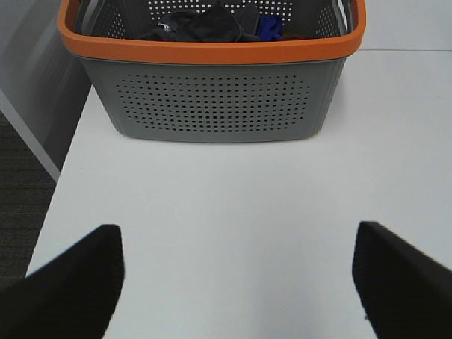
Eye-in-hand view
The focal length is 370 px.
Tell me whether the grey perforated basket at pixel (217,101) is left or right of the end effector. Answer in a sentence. Compared with the jaws, the grey perforated basket at pixel (217,101) is off to the left.
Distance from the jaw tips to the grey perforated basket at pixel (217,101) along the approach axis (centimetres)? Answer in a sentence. The approach-axis offset between the TCP and the grey perforated basket at pixel (217,101) is 37.2 cm.
